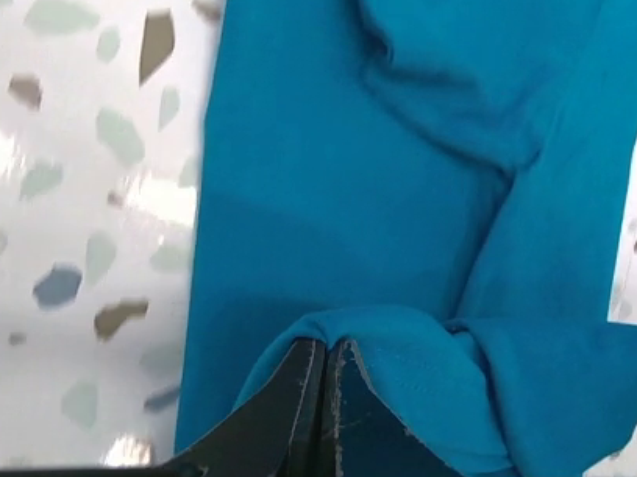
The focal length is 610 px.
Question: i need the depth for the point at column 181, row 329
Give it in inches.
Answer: 8.8

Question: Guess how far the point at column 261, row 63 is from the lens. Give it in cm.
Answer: 23.1

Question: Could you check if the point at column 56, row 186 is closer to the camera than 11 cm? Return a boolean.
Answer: False

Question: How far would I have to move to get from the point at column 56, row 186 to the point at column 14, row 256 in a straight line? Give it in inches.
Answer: 1.0

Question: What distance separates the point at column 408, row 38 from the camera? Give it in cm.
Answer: 23.5

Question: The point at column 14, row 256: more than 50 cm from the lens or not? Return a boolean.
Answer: False

